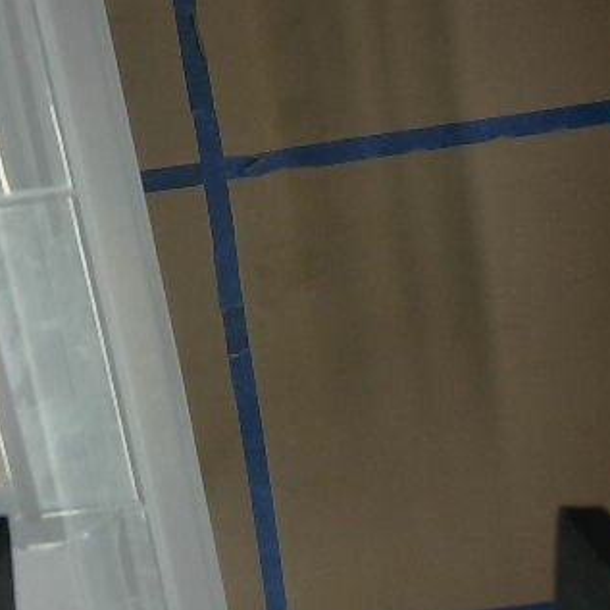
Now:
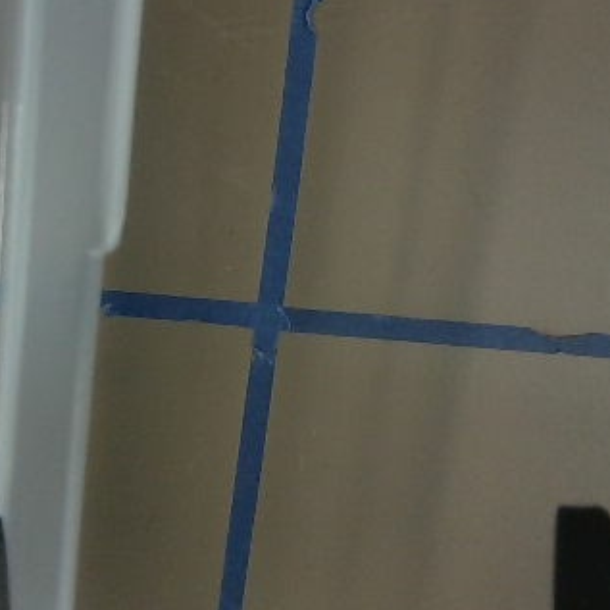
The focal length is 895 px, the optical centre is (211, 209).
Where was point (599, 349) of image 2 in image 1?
out of view
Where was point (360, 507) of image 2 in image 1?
out of view
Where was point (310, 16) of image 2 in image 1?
out of view
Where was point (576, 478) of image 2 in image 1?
out of view
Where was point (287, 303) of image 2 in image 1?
out of view
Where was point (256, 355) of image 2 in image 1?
out of view
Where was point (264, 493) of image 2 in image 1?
out of view
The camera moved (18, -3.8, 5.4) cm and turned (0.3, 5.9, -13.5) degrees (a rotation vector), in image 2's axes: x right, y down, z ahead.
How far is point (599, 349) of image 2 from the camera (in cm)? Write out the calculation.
Same point in image 1: out of view, so can't triangulate
Depth ≈ 35.1 cm
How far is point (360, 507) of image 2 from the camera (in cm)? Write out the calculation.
Same point in image 1: out of view, so can't triangulate
Depth ≈ 36.4 cm
